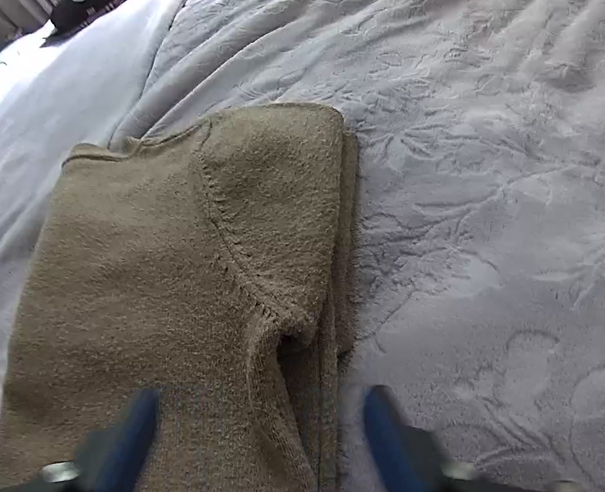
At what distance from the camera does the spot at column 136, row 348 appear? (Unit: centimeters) 16.9 cm
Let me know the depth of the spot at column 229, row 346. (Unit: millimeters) 161 mm
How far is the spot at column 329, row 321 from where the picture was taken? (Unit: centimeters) 16.3 cm
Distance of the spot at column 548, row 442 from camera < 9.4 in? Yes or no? yes
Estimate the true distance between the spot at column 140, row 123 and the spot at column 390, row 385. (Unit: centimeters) 34.2 cm
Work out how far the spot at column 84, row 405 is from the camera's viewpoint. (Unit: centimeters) 16.2 cm
